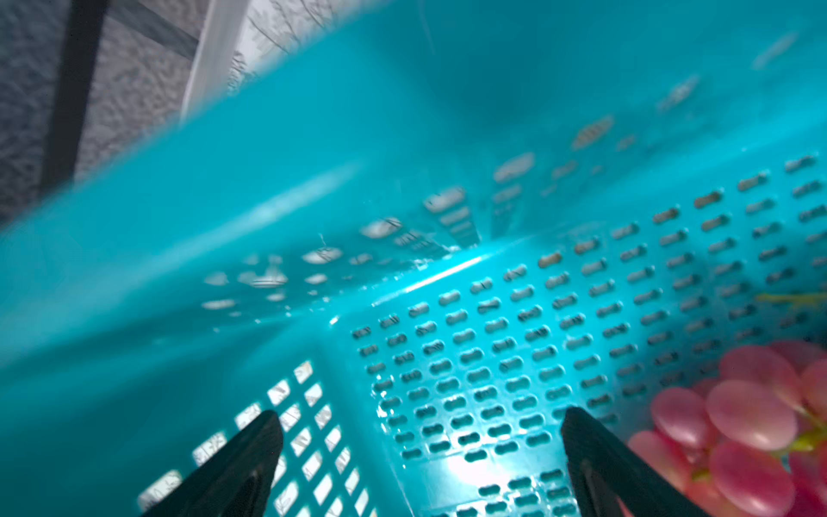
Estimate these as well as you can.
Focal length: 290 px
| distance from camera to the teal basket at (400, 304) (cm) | 14 |
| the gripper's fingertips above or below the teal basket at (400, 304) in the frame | below |
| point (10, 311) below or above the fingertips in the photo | above |
